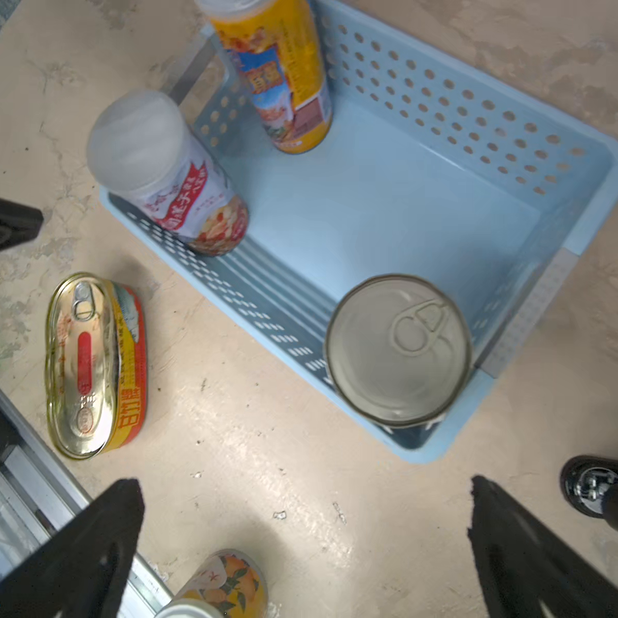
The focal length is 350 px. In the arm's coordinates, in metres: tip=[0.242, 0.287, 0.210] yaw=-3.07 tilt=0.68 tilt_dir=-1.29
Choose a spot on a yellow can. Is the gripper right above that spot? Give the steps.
Yellow can: at (266, 31)
Going straight down, the gripper lands at: (345, 423)
Gap right in the picture ≈ -0.037 m
Gap up in the picture ≈ 0.225 m
Picture right, in the arm's axes = (cos(yaw), sin(yaw)) = (cos(-3.07), sin(-3.07)) = (-0.997, -0.072)
Picture up, in the arm's axes = (-sin(yaw), cos(yaw)) = (0.072, -0.997)
Move = gap right · picture right + gap up · picture up = -0.037 · (-0.997, -0.072) + 0.225 · (0.072, -0.997) = (0.053, -0.222) m
New position = tip + move = (0.242, 0.287) + (0.053, -0.222) = (0.295, 0.065) m
Distance to move = √(0.053² + (-0.222)²) = 0.228 m
Lined up (within 0.02 m)? 0.228 ≥ 0.02, so no
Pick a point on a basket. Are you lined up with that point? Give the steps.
Basket: at (455, 185)
Going straight down, the gripper lands at: (345, 423)
Gap right in the picture ≈ 0.097 m
Gap up in the picture ≈ 0.186 m
Picture right, in the arm's axes = (cos(yaw), sin(yaw)) = (cos(-3.07), sin(-3.07)) = (-0.997, -0.072)
Picture up, in the arm's axes = (-sin(yaw), cos(yaw)) = (0.072, -0.997)
Move = gap right · picture right + gap up · picture up = 0.097 · (-0.997, -0.072) + 0.186 · (0.072, -0.997) = (-0.083, -0.192) m
New position = tip + move = (0.242, 0.287) + (-0.083, -0.192) = (0.159, 0.095) m
Distance to move = √((-0.083)² + (-0.192)²) = 0.209 m
Lined up (within 0.02 m)? 0.209 ≥ 0.02, so no
